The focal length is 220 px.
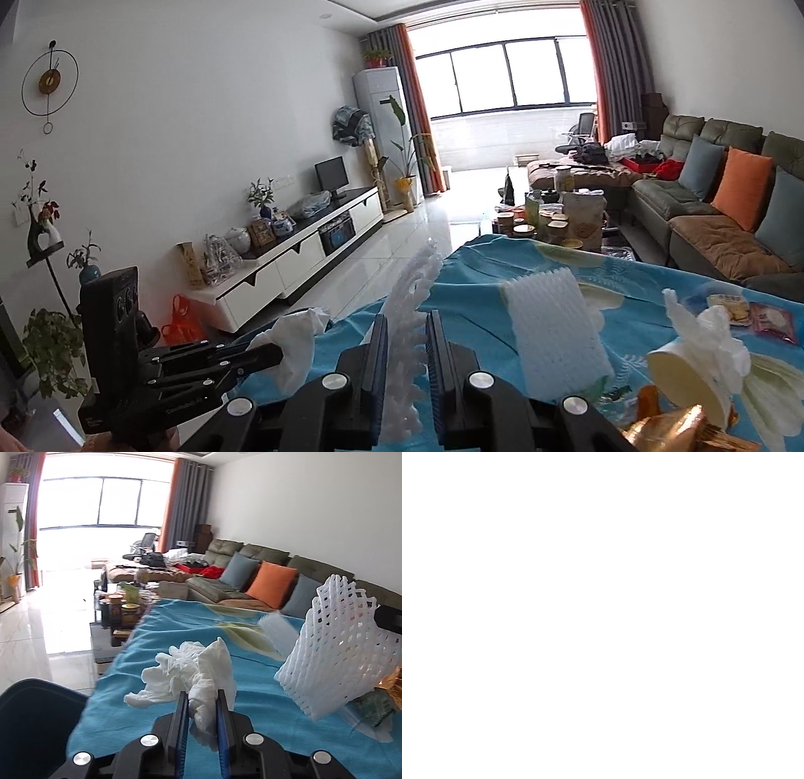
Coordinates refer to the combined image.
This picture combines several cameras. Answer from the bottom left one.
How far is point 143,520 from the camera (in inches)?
176.39

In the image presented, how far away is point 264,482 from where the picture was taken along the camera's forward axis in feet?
8.16

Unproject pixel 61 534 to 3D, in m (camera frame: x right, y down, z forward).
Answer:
(-2.858, -1.758, 3.718)

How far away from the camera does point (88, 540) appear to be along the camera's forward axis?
13.404 feet

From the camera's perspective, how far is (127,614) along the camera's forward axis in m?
1.03

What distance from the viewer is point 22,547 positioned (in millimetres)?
2272

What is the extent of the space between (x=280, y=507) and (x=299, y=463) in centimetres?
66.0

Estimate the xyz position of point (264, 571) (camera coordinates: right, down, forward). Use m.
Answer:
(0.593, -0.423, 2.009)

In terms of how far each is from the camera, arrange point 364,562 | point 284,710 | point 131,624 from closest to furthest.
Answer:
point 284,710 < point 131,624 < point 364,562

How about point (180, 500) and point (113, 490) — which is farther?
point (113, 490)

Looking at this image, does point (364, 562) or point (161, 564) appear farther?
point (161, 564)

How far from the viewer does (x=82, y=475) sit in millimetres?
3393

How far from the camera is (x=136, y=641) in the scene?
325mm

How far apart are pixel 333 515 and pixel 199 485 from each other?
247.7cm

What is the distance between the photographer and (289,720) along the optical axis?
0.20 meters

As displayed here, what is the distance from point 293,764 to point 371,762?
0.618 ft

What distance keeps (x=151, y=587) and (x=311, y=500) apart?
1.88 meters
